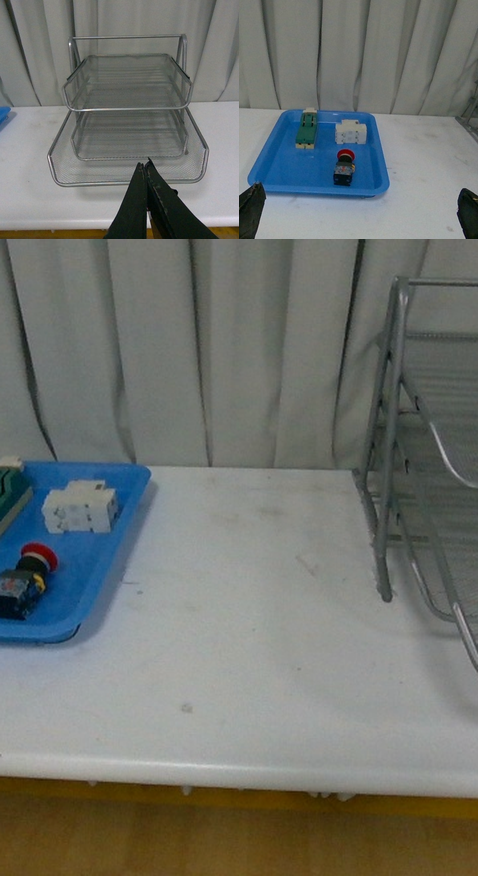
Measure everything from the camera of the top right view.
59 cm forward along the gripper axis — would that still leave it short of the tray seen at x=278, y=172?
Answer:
No.
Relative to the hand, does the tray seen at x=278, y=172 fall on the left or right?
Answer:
Hmm, left.
